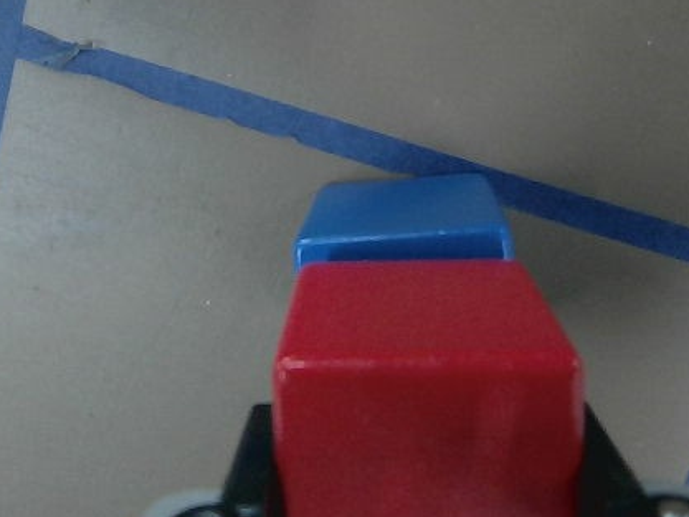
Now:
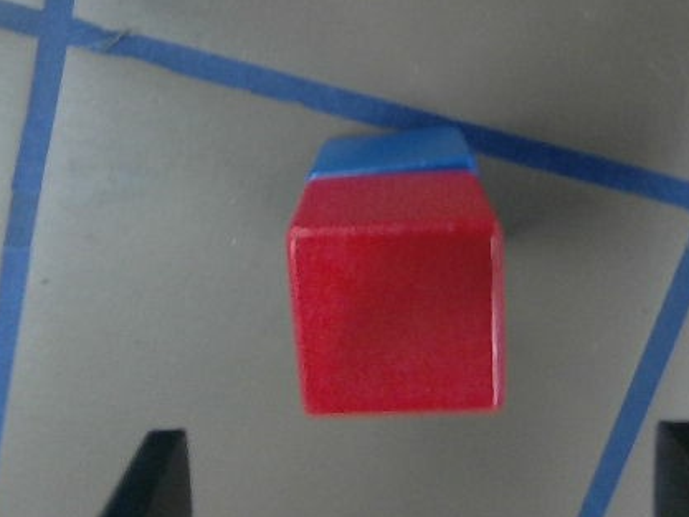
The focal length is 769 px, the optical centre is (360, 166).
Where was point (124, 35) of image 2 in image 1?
[84, 48]
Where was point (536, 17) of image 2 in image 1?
[586, 44]
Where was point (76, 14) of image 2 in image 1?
[27, 20]
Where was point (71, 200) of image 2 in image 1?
[15, 244]
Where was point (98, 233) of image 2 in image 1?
[46, 285]
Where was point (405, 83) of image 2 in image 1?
[423, 119]
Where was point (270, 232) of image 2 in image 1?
[252, 291]
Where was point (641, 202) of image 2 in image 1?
out of view
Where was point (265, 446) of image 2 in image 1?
out of view
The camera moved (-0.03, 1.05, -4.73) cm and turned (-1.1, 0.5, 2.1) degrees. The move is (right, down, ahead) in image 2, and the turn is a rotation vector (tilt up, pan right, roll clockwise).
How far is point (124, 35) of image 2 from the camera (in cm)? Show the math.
Same point in image 1: (84, 48)
Lens distortion: small
Without the rotation = (84, 48) rotated by (1.1, -0.5, -2.1) degrees = (71, 43)
Disparity in x = 71 - 124 = -53 px
Pixels from centre = 71 - 360 = -289 px
Depth = (focal length * move right - pixels from centre * move ahead) / disparity = (769 * (-0.03) - (-289) * (-4.73)) / (-53) = (-23.07 - 1366.97) / (-53) = -1390.04 / (-53) = 26.2 cm
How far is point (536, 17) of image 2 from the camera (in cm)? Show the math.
Same point in image 1: (586, 44)
Lens distortion: small
Without the rotation = (586, 44) rotated by (1.1, -0.5, -2.1) degrees = (575, 21)
Disparity in x = 575 - 536 = 39 px
Pixels from centre = 575 - 360 = 215 px
Depth = (focal length * move right - pixels from centre * move ahead) / disparity = (769 * (-0.03) - 215 * (-4.73)) / 39 = (-23.07 - (-1016.95)) / 39 = 993.88 / 39 = 25.5 cm
